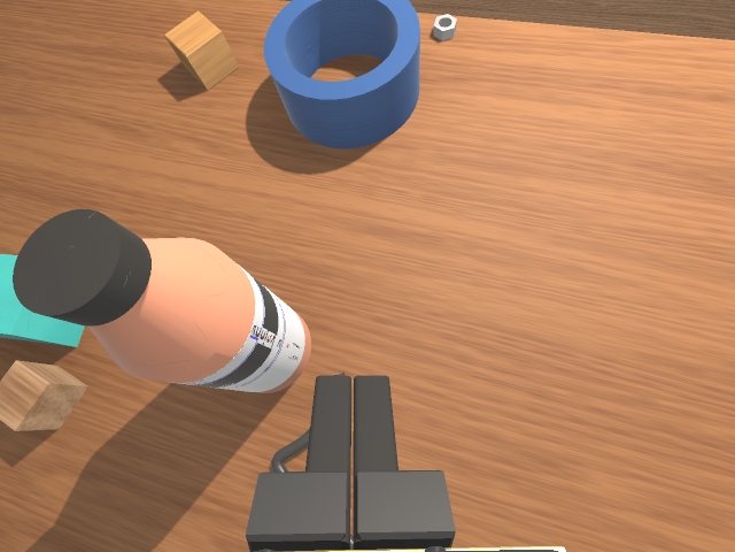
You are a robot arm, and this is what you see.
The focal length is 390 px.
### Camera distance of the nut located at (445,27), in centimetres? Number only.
31

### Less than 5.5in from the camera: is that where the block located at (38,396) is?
No.

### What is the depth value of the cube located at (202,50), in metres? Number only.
0.29

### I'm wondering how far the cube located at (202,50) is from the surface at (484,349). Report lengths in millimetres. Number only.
294

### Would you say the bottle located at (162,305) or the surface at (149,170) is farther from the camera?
surface at (149,170)

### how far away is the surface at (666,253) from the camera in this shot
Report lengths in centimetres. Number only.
23

